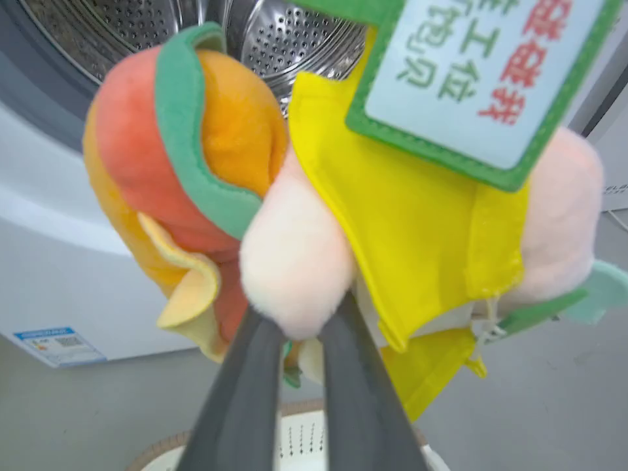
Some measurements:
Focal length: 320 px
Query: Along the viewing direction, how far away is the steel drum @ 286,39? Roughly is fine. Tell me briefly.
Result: About 556 mm.
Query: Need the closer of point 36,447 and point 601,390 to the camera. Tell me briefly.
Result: Should be point 36,447.
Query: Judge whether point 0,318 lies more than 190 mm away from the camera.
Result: Yes
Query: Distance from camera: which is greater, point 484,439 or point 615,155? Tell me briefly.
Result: Point 615,155 is the farther one.
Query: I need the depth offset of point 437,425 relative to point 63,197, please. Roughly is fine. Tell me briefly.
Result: 184 mm farther.
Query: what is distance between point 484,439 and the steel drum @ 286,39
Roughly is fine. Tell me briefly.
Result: About 704 mm apart.
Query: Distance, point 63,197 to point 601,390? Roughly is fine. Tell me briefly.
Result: It's about 757 mm.
